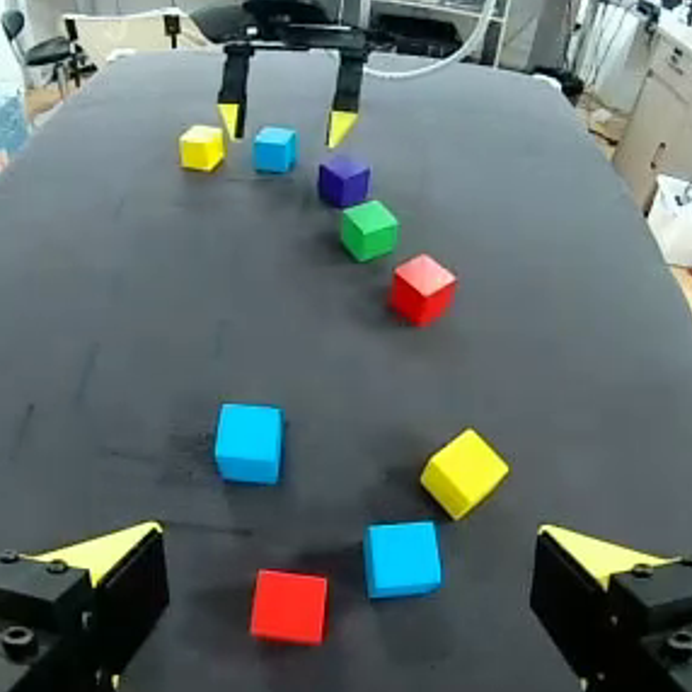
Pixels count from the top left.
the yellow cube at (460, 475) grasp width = 3.7cm
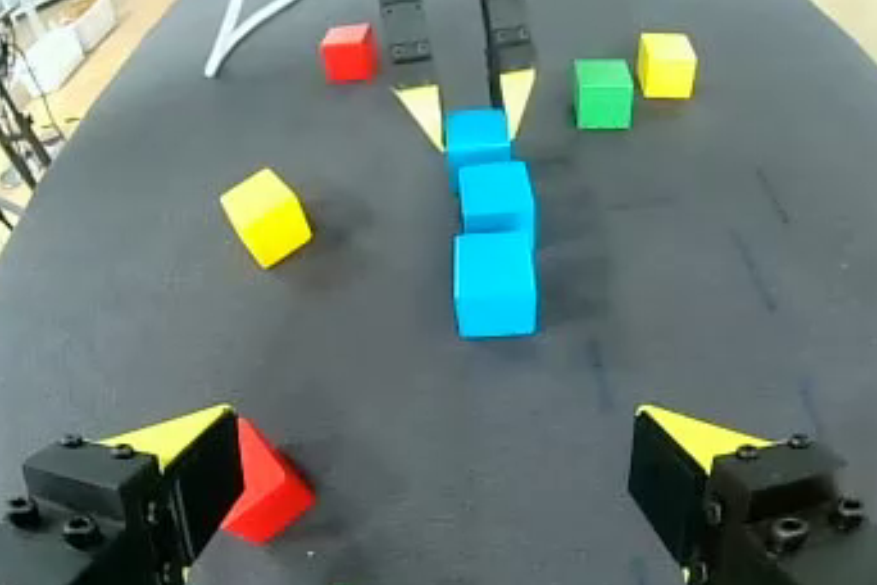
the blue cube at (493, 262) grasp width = 2.9cm
